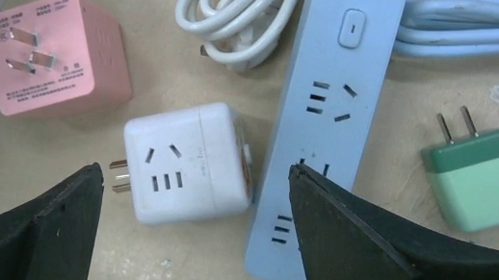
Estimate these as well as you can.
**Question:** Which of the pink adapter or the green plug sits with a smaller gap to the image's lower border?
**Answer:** the green plug

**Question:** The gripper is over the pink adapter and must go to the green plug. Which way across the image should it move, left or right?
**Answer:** right

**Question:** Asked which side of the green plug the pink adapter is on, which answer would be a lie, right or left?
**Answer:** right

